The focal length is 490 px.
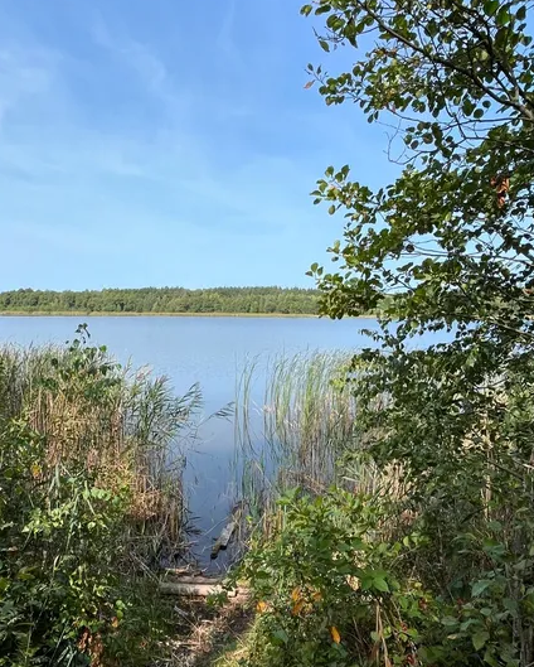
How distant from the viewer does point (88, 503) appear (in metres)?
2.07

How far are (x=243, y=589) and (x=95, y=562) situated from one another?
1.70m

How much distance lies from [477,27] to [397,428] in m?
1.35

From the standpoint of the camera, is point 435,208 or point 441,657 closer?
point 441,657

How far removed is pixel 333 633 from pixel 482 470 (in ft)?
2.48

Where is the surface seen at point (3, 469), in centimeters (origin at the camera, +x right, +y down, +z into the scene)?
(-111, 57, 193)

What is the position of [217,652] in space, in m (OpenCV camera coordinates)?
(-0.27, 1.72, 2.54)

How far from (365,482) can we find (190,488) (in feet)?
11.6

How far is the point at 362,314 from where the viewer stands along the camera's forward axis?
220 centimetres

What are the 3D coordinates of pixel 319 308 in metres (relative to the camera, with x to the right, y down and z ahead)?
(0.22, -0.10, 2.24)

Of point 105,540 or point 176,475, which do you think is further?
point 176,475

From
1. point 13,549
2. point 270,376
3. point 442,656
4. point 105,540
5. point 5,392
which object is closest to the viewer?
point 442,656

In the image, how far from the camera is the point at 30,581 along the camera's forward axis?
173cm

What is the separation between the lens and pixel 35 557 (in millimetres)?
1890

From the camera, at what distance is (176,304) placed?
43197 millimetres

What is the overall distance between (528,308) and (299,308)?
2802cm

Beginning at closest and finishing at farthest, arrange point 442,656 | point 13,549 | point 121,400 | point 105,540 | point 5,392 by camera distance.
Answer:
point 442,656, point 13,549, point 105,540, point 5,392, point 121,400

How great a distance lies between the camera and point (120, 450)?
14.6 ft

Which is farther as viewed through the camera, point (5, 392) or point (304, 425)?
point (304, 425)

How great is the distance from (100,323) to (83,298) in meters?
4.35

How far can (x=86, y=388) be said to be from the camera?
4027mm

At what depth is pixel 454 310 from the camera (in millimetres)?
1857

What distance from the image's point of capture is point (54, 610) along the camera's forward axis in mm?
1791
